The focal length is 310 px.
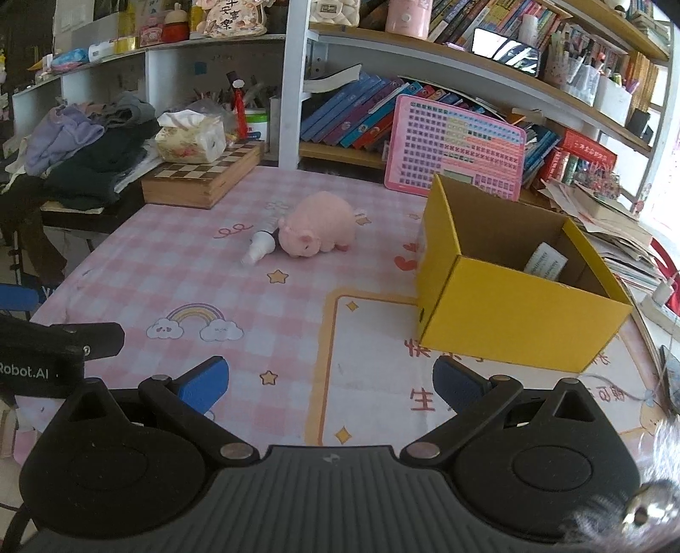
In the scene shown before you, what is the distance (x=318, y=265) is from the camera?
0.415m

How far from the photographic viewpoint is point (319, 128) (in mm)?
697

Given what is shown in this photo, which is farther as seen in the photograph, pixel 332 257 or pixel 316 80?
pixel 316 80

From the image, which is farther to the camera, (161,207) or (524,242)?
(161,207)

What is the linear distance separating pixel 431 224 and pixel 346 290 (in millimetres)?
137

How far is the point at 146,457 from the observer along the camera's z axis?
0.048 m

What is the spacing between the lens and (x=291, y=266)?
0.409 m

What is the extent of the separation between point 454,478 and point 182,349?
294 millimetres

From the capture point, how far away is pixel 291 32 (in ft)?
1.588

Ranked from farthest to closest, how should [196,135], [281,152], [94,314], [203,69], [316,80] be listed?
[203,69]
[281,152]
[316,80]
[196,135]
[94,314]

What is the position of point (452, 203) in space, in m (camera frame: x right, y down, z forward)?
(0.183, -0.116, 0.430)

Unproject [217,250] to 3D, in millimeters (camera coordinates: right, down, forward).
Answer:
(-151, -44, 418)

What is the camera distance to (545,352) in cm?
29.3

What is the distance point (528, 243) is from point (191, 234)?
1.721 ft

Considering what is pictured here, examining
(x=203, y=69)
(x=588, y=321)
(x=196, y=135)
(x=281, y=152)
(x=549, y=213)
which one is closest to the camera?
(x=588, y=321)

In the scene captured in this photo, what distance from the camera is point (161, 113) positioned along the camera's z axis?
2.387ft

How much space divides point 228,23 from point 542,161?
0.811 m

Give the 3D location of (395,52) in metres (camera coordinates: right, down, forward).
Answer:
(0.157, -0.537, 0.586)

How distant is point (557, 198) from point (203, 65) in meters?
1.070

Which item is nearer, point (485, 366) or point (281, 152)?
point (485, 366)

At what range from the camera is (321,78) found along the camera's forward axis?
1.913 feet

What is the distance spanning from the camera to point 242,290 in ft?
1.195

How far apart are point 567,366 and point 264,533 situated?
40.7 cm
